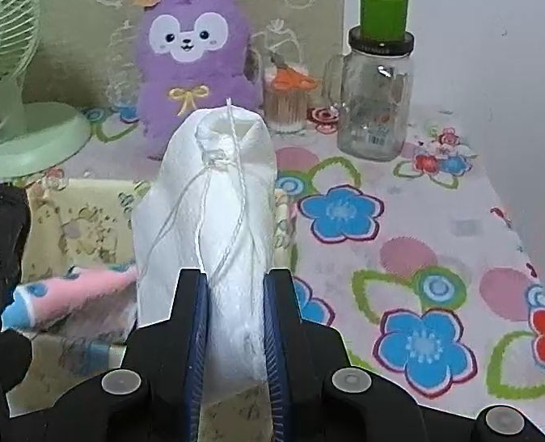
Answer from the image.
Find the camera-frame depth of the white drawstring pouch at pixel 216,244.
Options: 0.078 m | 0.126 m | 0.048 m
0.126 m
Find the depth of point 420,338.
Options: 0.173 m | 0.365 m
0.365 m
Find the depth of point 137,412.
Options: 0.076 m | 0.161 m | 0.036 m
0.076 m
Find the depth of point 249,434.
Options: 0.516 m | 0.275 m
0.275 m
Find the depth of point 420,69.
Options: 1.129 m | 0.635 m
0.635 m
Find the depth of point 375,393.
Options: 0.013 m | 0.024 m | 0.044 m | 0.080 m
0.080 m
